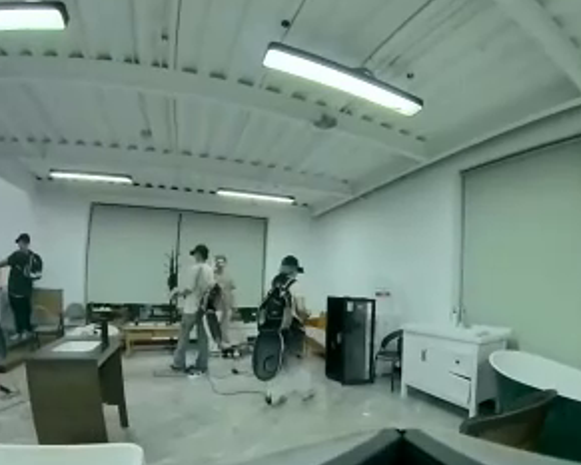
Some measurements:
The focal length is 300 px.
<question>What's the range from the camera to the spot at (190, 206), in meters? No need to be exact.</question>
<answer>5.3</answer>
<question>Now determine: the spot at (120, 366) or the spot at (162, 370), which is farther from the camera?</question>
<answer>spot at (162, 370)</answer>
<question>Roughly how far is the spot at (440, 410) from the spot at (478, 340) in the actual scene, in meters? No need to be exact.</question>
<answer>0.9</answer>
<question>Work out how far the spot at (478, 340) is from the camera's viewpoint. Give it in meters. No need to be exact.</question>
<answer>1.9</answer>
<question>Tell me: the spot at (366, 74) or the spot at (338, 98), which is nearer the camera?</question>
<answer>spot at (366, 74)</answer>
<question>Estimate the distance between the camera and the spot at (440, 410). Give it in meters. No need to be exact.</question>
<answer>2.2</answer>
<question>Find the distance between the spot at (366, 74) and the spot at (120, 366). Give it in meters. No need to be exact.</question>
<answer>2.8</answer>
